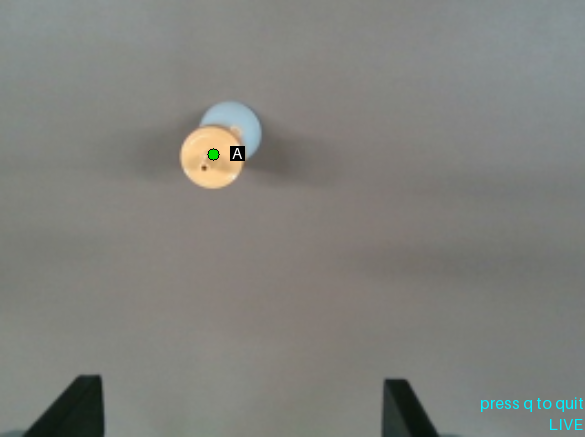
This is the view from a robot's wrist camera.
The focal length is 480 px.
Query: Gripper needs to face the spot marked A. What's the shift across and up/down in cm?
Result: left: 4.2, up: 8.3
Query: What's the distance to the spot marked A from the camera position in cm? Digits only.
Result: 40.2
